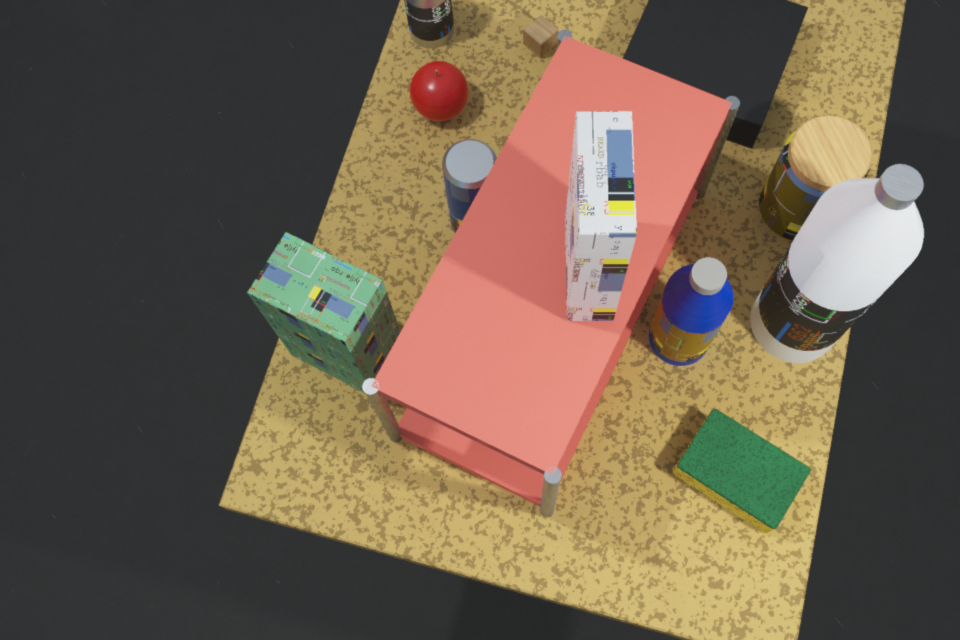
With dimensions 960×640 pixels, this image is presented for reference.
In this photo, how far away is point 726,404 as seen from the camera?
101.0 centimetres

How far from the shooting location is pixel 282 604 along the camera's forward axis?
1624mm

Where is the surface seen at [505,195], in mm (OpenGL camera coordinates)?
(22, 110, -892)

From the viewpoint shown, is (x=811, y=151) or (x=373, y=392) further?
(x=811, y=151)

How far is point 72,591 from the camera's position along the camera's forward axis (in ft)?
5.388

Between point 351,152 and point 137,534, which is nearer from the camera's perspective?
point 351,152

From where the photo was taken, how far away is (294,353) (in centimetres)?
102.5

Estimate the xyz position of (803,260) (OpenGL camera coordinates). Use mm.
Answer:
(272, 50, -851)

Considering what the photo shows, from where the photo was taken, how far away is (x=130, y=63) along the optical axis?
6.469 ft

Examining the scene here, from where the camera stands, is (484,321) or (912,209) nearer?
(912,209)

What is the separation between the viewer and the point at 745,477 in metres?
0.949

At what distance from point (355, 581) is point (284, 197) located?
0.705 metres

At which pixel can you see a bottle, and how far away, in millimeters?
(691, 312), 902 millimeters

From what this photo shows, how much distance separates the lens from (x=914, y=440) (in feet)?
5.493

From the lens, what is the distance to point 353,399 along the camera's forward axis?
1.026 m

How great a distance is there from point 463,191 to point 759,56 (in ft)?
1.223

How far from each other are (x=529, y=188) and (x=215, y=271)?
106.2 cm

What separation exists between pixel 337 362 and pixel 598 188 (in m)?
0.360
